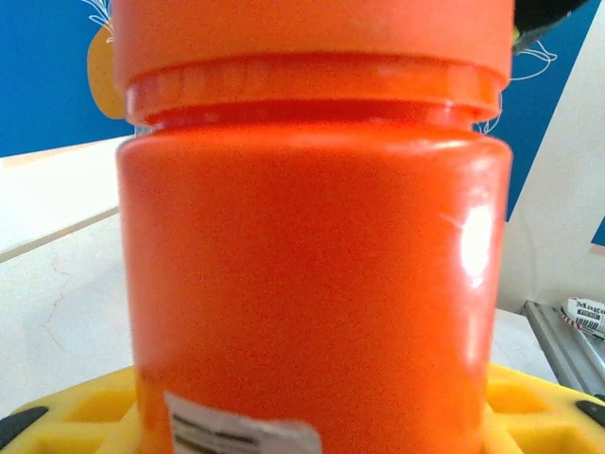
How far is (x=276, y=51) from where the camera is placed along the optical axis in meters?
0.045

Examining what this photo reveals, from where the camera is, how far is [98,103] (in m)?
0.583

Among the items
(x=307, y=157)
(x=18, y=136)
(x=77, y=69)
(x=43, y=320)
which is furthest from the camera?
(x=77, y=69)

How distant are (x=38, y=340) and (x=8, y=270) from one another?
0.148 m

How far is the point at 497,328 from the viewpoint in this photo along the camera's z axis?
1.747 feet

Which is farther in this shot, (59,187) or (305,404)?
(59,187)

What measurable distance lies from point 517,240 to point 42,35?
0.745 m

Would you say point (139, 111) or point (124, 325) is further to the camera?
point (124, 325)

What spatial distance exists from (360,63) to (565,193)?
651mm

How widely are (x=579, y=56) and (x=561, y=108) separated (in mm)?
67

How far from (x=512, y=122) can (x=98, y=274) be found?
0.623 m

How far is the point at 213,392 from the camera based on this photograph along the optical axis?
5.2cm

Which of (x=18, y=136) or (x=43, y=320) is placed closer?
(x=43, y=320)

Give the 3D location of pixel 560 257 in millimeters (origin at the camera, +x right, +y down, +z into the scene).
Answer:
(415, 51, 595)

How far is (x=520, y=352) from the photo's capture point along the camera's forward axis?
0.490 metres

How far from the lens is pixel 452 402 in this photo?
2.09 inches

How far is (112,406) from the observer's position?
69 millimetres

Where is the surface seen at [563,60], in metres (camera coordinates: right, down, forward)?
(0.358, -0.228, 0.505)

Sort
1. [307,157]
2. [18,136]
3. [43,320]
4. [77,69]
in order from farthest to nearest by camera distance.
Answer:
[77,69]
[18,136]
[43,320]
[307,157]

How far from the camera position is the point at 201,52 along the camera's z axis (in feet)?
0.154

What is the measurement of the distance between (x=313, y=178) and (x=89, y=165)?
0.658m

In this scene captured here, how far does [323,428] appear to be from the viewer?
0.050 metres

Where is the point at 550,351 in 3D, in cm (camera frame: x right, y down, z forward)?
(34.0, 17.2, 50.6)
